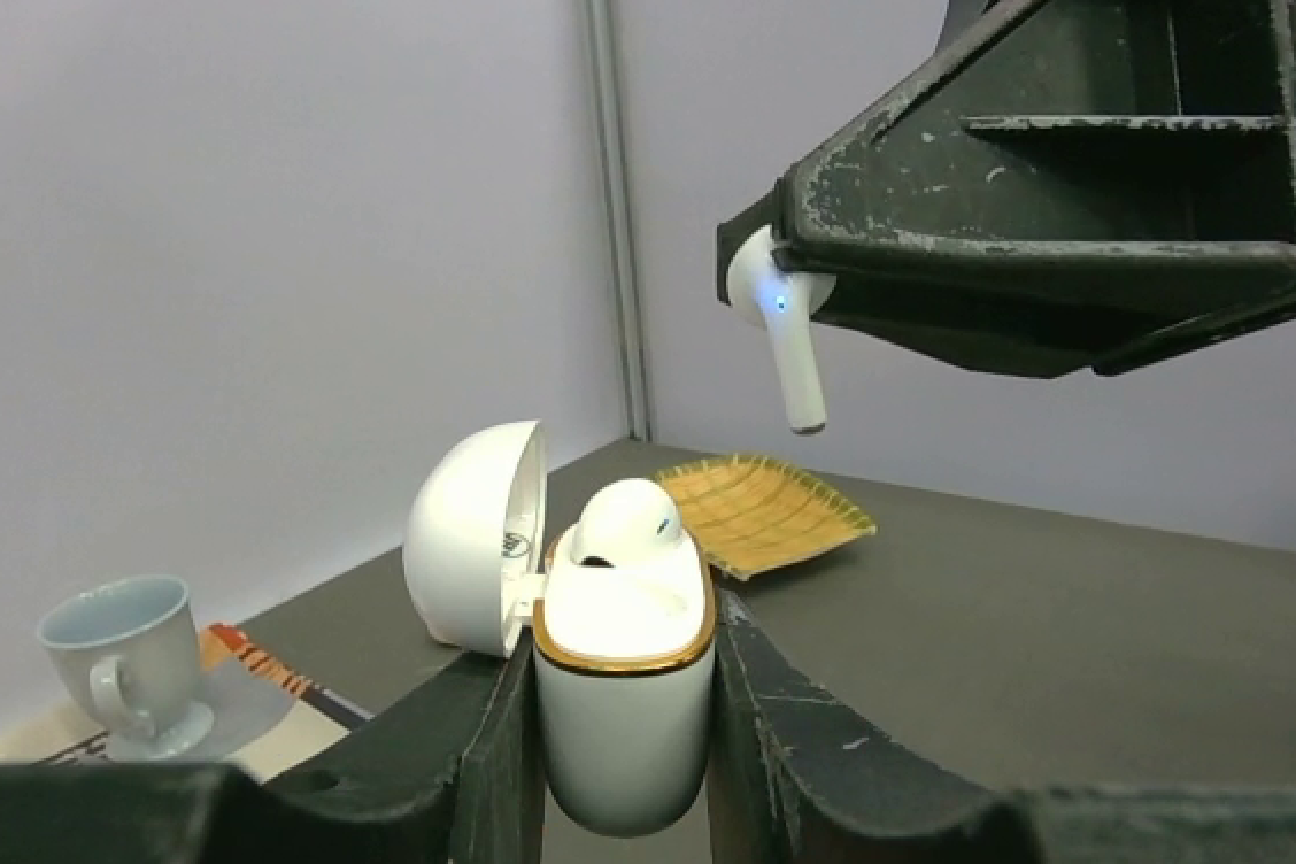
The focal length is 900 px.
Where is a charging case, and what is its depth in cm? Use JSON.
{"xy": [621, 635], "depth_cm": 10.6}
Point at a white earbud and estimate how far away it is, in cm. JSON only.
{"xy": [775, 299], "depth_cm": 13.1}
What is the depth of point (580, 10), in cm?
92.8
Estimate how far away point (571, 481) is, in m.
0.95
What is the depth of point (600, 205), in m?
1.00
